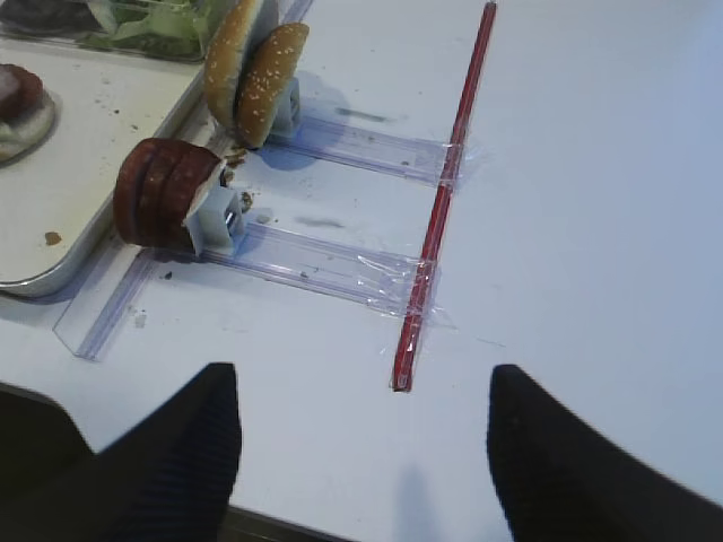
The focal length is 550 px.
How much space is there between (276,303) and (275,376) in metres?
0.046

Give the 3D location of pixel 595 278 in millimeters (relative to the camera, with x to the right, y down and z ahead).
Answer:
(144, 15, 346)

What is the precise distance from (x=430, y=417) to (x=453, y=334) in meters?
0.051

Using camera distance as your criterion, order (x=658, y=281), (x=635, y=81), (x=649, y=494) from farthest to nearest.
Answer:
1. (x=635, y=81)
2. (x=658, y=281)
3. (x=649, y=494)

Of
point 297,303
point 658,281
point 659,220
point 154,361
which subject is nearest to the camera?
point 154,361

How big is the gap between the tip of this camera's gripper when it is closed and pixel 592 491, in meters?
0.056

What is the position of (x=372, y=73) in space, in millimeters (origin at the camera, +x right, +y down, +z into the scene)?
(6, -148, 454)

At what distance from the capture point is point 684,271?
0.352m

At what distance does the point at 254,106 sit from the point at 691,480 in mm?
310

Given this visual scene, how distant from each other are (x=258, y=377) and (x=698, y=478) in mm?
230

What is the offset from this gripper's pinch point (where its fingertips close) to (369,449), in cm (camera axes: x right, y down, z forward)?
(0.3, 6.6, 15.9)

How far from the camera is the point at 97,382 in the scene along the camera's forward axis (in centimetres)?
29.2

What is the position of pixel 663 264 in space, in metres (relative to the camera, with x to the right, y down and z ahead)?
(0.190, 0.007, 0.354)

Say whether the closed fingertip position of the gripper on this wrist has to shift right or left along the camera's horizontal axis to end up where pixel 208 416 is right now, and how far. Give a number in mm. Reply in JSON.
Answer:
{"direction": "left", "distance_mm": 28}

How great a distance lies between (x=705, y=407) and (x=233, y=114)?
1.052ft

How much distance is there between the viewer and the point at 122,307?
1.042 feet

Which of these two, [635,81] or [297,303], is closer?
[297,303]

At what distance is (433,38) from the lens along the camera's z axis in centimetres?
48.7

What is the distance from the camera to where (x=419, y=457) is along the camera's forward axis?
0.277 metres

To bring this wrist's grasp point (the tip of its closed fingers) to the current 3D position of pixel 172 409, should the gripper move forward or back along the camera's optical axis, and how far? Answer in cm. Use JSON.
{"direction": "back", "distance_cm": 2.4}

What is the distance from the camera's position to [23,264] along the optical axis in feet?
1.071

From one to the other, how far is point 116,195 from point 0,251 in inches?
3.78

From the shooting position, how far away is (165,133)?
376 mm

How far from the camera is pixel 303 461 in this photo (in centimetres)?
27.3

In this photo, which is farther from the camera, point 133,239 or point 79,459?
point 133,239

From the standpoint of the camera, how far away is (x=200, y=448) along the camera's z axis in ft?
0.312

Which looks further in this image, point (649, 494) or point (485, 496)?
point (485, 496)
